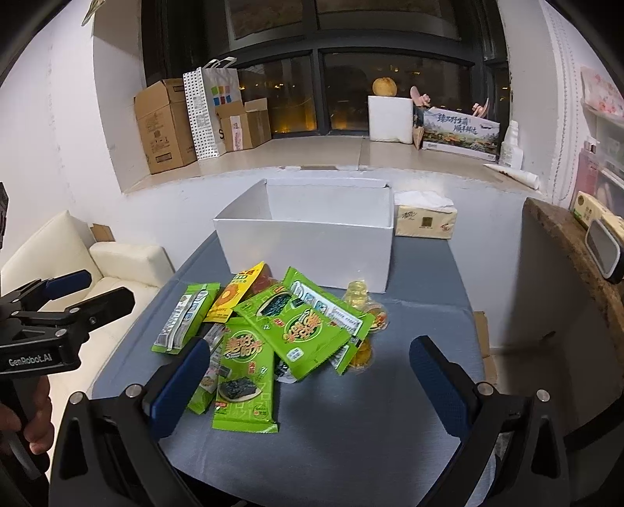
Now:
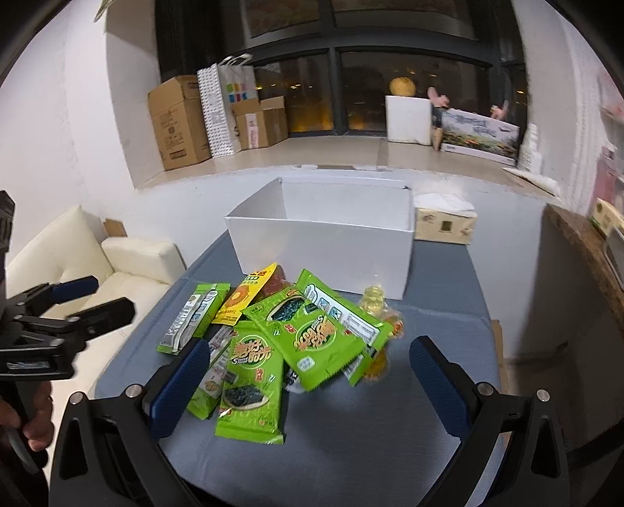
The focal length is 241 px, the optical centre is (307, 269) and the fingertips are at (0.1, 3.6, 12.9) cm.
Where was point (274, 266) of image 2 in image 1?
[261, 265]
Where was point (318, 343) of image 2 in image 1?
[306, 335]
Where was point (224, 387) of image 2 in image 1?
[219, 381]
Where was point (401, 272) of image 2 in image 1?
[382, 267]
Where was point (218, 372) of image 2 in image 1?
[212, 367]
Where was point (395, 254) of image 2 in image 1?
[376, 251]
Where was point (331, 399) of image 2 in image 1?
[321, 388]
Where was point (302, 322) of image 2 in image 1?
[290, 316]
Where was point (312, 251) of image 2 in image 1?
[298, 250]
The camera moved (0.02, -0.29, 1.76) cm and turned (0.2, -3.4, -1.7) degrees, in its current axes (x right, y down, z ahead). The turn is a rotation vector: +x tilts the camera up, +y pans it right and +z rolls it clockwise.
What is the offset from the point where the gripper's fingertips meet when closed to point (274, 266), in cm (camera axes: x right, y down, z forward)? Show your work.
Same point in image 1: (261, 265)
Lens distortion: small
Without the rotation = (261, 265) rotated by (-0.2, 3.4, 1.7) degrees = (276, 265)
Shift in x = 276 − 274 = 2 px, too small to triangulate
Estimated depth ≈ 37.4 cm
Right of the camera = (x − centre x) × depth / focal length = (274 − 307) × 37.4 / 241 = -5.1 cm
Down from the camera = (y − centre y) × depth / focal length = (266 − 269) × 37.4 / 241 = -0.5 cm
From the fingertips = (right, down, depth) − fingertips = (-5.1, -0.5, 37.4) − (0.1, 3.6, 12.9) = (-5.2, -4.1, 24.5) cm
Between the fingers? no
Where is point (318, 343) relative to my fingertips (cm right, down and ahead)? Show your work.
Same point in image 1: (306, 335)
Lens distortion: small
Without the rotation = (306, 335) rotated by (-0.2, 3.4, 1.7) degrees = (318, 336)
Shift in y = 336 − 343 = -7 px, too small to triangulate
Estimated depth ≈ 23.8 cm
Right of the camera ≈ 1.1 cm
Down from the camera ≈ 7.5 cm
From the fingertips = (right, down, depth) − fingertips = (1.1, 7.5, 23.8) − (0.1, 3.6, 12.9) = (1.0, 3.9, 10.9) cm
Between the fingers? no
